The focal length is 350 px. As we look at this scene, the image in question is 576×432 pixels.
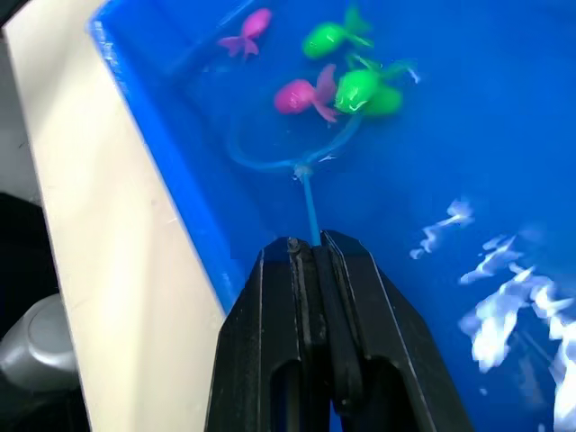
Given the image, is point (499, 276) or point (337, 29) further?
point (337, 29)

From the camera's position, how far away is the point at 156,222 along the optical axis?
223 mm

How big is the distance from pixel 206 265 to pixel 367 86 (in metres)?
0.106

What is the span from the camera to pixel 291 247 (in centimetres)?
7.8

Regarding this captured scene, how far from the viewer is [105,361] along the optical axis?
19.9 cm

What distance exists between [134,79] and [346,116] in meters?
0.099

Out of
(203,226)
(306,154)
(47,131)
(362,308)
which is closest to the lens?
(362,308)

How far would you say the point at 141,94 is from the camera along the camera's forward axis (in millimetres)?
152

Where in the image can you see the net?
[297,153]

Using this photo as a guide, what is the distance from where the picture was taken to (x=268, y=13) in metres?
0.217

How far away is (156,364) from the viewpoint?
187 millimetres

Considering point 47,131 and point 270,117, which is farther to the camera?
point 47,131

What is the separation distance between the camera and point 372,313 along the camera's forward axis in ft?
0.199

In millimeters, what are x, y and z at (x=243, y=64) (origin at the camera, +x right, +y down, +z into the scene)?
(-27, -90, 210)

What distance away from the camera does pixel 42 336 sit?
0.295 m

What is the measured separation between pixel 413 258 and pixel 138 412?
0.524 ft

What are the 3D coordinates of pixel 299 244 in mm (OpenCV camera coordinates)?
(2, 7, 80)
